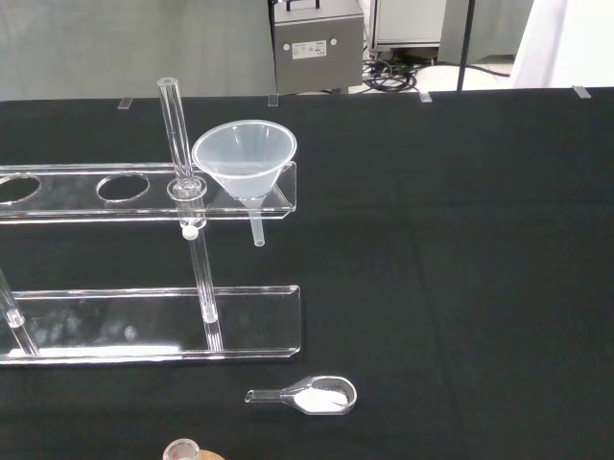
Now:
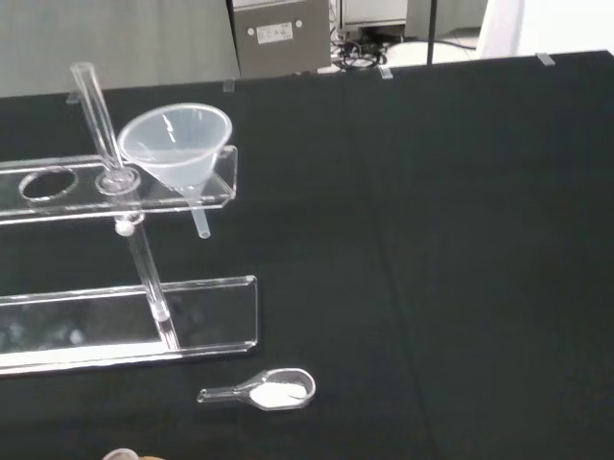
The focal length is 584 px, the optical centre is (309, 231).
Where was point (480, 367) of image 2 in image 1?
[515, 387]
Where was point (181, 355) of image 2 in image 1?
[228, 356]
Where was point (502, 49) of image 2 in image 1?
[536, 78]
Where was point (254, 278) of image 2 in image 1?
[297, 288]
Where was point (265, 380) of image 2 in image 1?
[309, 386]
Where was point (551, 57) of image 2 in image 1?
[587, 91]
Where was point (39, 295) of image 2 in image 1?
[95, 291]
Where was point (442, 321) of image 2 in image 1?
[479, 340]
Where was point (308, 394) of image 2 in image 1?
[349, 402]
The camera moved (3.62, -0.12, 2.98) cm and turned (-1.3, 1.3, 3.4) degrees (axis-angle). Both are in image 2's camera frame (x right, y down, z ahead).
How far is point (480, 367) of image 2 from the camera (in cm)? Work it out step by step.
Same point in image 1: (515, 387)
Lens distortion: small
With the camera's turn undone = (515, 387) rotated by (1.3, -1.3, -3.4) degrees = (507, 360)
Parallax in x = 507 − 480 = 27 px
Pixels from centre = 507 − 309 = 198 px
Depth = (focal length × move right − pixels from centre × move ahead) ÷ parallax = (584 × 3.62 − 198 × 2.98) ÷ 27 = (2114.08 − 590.04) ÷ 27 = 1524.04 ÷ 27 = 56.4 cm
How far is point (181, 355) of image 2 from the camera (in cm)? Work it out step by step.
Same point in image 1: (228, 356)
Lens distortion: small
With the camera's turn undone = (228, 356) rotated by (1.3, -1.3, -3.4) degrees = (222, 348)
Parallax in x = 222 − 181 = 41 px
Pixels from centre = 222 − 309 = -87 px
Depth = (focal length × move right − pixels from centre × move ahead) ÷ parallax = (584 × 3.62 − (-87) × 2.98) ÷ 41 = (2114.08 − (-259.26)) ÷ 41 = 2373.34 ÷ 41 = 57.9 cm
